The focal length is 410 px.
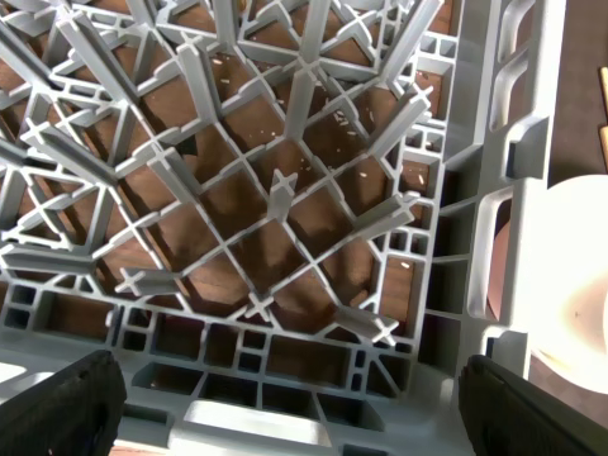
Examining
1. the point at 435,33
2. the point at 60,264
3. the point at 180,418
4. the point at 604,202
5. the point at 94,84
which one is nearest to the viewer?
the point at 180,418

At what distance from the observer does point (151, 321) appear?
0.773 ft

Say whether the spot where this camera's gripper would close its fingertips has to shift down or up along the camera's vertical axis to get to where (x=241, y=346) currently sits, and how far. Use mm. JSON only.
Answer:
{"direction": "down", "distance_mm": 35}

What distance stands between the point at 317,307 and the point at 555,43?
183 mm

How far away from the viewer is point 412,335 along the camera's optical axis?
0.252 meters

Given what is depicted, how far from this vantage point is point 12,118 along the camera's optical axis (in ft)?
0.826

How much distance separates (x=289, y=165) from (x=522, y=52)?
0.140 meters

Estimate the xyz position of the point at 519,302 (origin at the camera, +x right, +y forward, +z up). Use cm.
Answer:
(9.0, 17.3, -3.1)

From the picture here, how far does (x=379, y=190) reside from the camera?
27.1cm

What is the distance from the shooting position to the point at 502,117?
221 mm

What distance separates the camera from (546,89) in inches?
7.34

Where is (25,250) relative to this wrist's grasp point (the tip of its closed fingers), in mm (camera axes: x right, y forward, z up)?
(-118, 80, 24)

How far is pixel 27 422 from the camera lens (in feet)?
0.207

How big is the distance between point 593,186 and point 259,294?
0.200 metres

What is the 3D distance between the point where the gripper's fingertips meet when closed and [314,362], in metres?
0.163

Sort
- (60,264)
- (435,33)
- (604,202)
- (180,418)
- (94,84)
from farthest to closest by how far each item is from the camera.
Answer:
(435,33) → (94,84) → (604,202) → (60,264) → (180,418)

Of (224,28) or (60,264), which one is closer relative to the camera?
(60,264)

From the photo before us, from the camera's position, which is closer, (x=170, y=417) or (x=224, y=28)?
(x=170, y=417)

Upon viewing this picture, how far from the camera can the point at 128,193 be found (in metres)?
0.253

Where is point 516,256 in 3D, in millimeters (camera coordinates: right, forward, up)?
(90, 176, -12)

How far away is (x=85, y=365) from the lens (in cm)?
8.2

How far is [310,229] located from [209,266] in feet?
0.221

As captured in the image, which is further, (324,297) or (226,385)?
(324,297)

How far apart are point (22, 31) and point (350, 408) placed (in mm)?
309

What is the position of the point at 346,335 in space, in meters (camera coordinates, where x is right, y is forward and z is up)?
(0.026, 0.249, -0.065)

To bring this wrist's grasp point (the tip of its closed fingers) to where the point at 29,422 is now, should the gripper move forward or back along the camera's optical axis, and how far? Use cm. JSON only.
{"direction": "back", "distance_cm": 3.1}

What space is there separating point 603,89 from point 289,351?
0.286 meters
